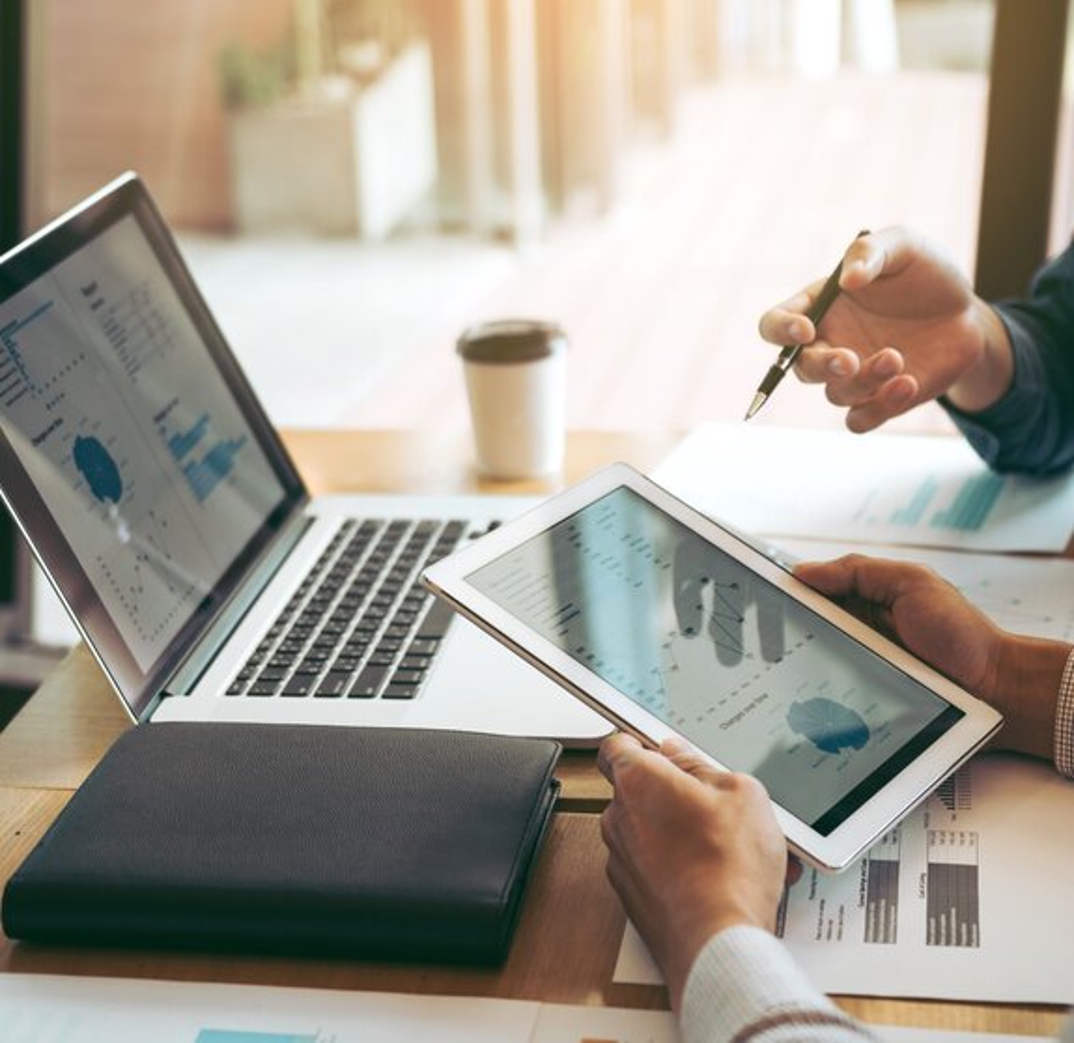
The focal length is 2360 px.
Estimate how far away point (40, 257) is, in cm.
121.4
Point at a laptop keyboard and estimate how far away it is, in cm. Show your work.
Pixel: (357, 617)
Edge pixels: (258, 698), (466, 522)
Size in pixels = √((466 − 258)² + (698 − 522)²) = 272 px
True size ≈ 14.4 cm
Distance from the camera = focal length × true size ÷ size in pixels = 2360 × 14.4 ÷ 272 = 124.9 cm
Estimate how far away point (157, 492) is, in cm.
124.7
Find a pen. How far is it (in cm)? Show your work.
Pixel: (796, 348)
Edge pixels: (748, 419), (867, 230)
Size in pixels = √((867 − 748)² + (419 − 230)²) = 223 px
True size ≈ 12.2 cm
Distance from the camera = focal length × true size ÷ size in pixels = 2360 × 12.2 ÷ 223 = 129.1 cm
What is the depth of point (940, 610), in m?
1.138
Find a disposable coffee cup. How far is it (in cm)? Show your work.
Pixel: (516, 397)
Edge pixels: (510, 320), (523, 477)
Size in pixels = √((523 − 510)² + (477 − 320)²) = 158 px
True size ≈ 9.6 cm
Distance from the camera = focal length × true size ÷ size in pixels = 2360 × 9.6 ÷ 158 = 143.4 cm
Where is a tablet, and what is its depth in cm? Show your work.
Pixel: (716, 655)
Edge pixels: (492, 531), (940, 778)
Size in pixels = √((940 − 492)² + (778 − 531)²) = 512 px
True size ≈ 24.0 cm
Distance from the camera = focal length × true size ÷ size in pixels = 2360 × 24.0 ÷ 512 = 110.6 cm
